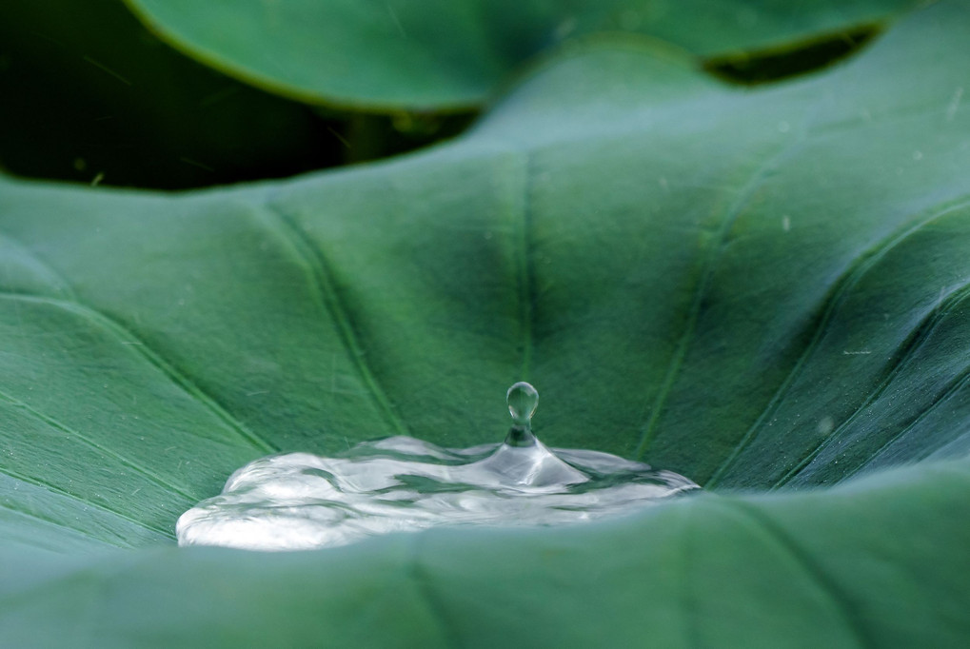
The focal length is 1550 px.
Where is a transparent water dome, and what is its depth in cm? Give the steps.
Pixel: (420, 488)
Edges: (180, 519), (696, 484)
Size in the image = sqrt((696 - 180)^2 + (519 - 484)^2) = 517 px
Physical size: about 8.0 cm
Distance = focal length * physical size / size in the image = 1550 * 8.0 / 517 = 24.0 cm
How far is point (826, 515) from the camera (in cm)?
19.1
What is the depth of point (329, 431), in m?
0.270
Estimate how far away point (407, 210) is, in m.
0.311
